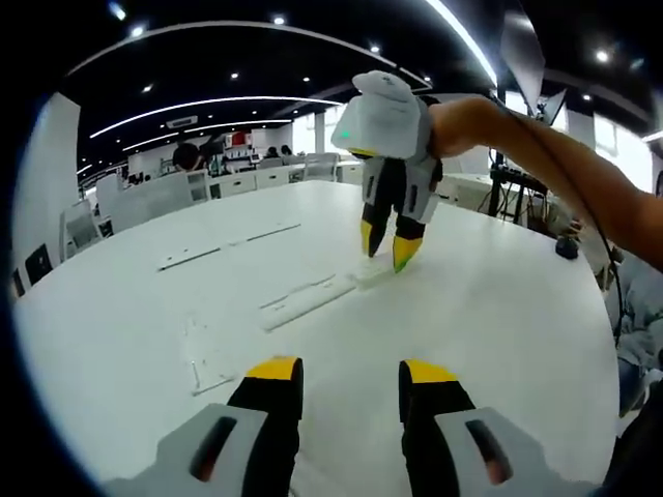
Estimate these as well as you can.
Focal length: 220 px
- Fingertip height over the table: 3.7 cm.
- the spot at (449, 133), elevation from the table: 16.3 cm.
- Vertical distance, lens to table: 13.8 cm.
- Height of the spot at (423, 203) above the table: 9.4 cm.
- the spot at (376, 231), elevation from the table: 4.7 cm.
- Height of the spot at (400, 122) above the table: 16.3 cm.
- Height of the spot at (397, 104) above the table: 17.7 cm.
